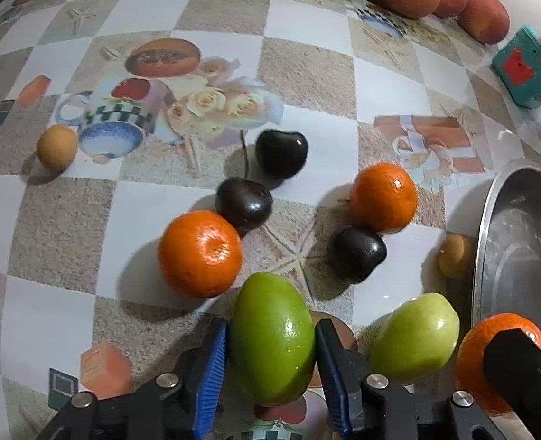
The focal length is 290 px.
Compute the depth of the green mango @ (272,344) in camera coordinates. 0.097 meters
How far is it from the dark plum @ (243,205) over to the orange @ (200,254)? 0.031 meters
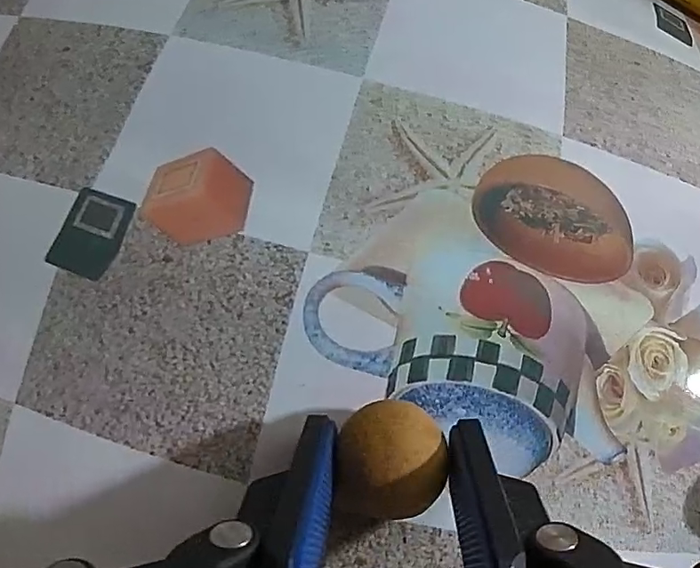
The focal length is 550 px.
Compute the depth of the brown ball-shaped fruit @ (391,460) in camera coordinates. 0.103 meters
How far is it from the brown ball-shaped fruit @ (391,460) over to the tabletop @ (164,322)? 0.069 meters
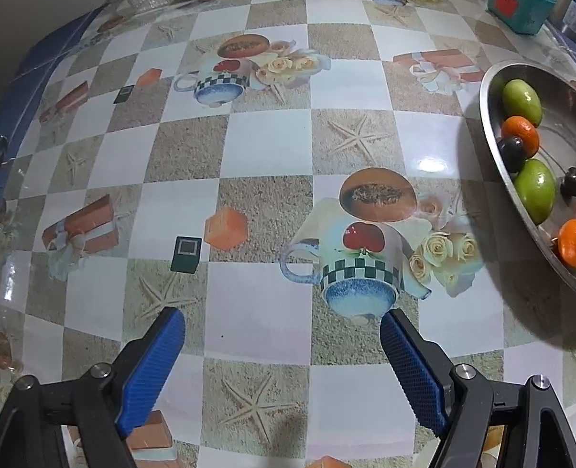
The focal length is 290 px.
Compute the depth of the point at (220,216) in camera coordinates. 0.197 meters
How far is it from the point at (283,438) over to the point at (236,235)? 0.135 meters
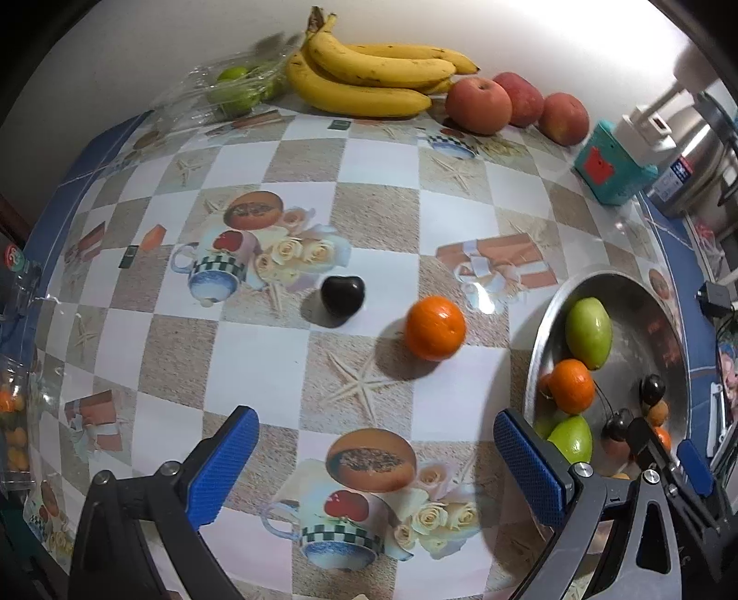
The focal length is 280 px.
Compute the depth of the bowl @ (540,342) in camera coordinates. 0.147 meters
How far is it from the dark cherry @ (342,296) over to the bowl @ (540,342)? 0.121 meters
